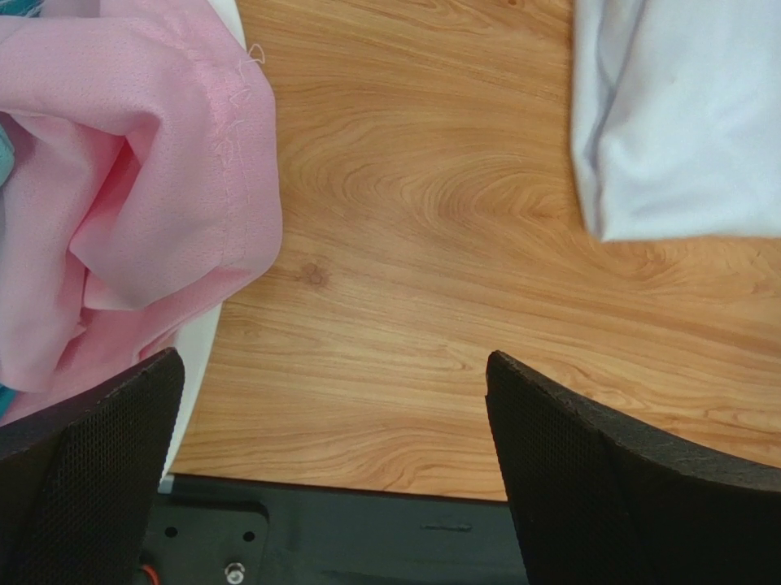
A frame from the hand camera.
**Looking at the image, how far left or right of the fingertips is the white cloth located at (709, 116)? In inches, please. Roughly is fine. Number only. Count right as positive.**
8

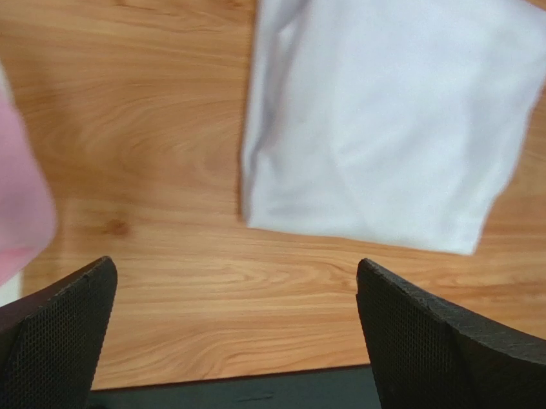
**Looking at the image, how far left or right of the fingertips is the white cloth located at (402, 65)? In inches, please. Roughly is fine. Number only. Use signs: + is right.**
5

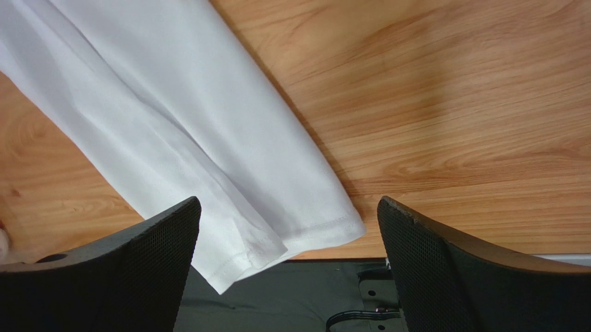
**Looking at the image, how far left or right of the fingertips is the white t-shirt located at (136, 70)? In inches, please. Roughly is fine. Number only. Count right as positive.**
-5

